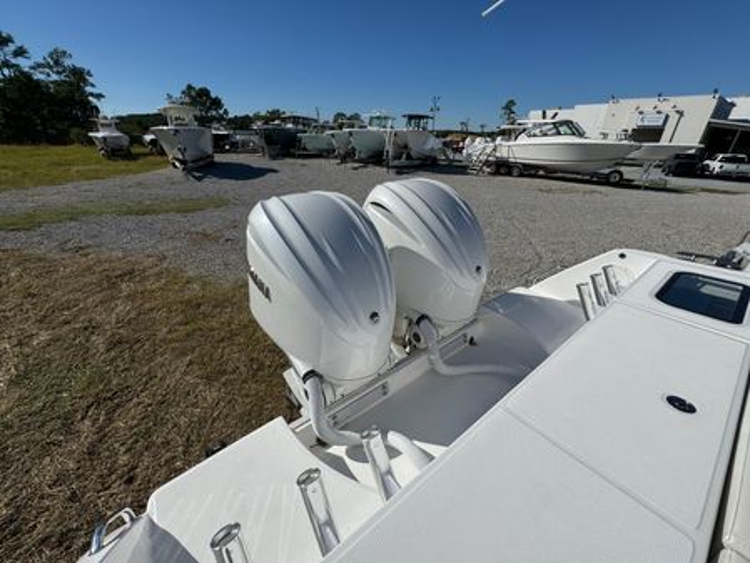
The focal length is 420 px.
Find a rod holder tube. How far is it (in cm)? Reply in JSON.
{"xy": [318, 510], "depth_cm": 112.3}
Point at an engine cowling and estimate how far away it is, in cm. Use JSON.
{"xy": [321, 284], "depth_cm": 153.0}
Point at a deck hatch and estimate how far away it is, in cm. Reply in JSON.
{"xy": [707, 296], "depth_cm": 180.0}
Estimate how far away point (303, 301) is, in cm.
154.6
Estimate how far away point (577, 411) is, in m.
1.118
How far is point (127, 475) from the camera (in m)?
2.027
